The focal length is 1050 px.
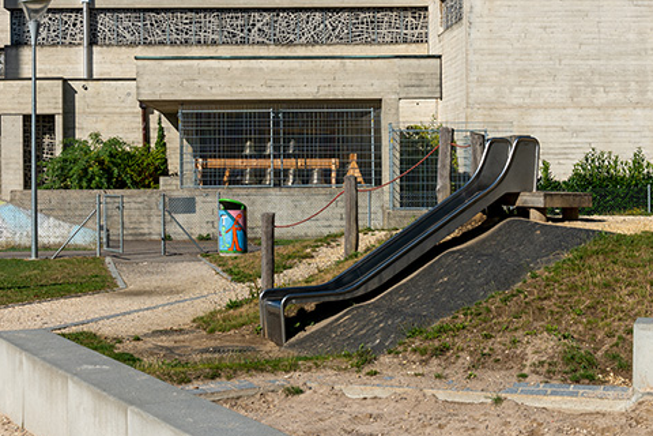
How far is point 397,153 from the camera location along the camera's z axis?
2771 centimetres

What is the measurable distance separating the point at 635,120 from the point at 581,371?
73.1 ft

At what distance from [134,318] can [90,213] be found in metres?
15.0

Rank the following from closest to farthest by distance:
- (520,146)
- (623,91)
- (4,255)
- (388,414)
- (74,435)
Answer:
1. (74,435)
2. (388,414)
3. (520,146)
4. (4,255)
5. (623,91)

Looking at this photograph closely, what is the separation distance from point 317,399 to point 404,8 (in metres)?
29.7

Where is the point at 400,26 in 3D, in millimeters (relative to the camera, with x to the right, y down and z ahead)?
(2678, -6915, 37575)

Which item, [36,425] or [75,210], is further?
[75,210]

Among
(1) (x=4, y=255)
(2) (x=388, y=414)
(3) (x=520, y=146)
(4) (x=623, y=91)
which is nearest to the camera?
(2) (x=388, y=414)

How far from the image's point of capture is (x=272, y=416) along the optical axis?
8.81 m

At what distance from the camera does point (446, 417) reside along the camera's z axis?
8749 mm

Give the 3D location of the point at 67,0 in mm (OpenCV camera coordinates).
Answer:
(-9440, -7905, 37709)

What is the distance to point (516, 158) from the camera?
539 inches

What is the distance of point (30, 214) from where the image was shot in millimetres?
27523

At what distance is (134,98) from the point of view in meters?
35.4

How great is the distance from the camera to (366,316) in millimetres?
11765

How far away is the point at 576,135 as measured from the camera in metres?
30.6

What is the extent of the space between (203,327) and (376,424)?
5195 millimetres

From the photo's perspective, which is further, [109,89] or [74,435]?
[109,89]

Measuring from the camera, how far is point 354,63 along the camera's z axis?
32228mm

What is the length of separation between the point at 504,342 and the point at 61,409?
4718mm

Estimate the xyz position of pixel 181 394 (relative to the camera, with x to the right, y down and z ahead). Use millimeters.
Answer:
(-892, 1082, 6467)

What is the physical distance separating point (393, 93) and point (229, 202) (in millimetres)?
9663

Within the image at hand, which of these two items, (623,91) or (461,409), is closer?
(461,409)
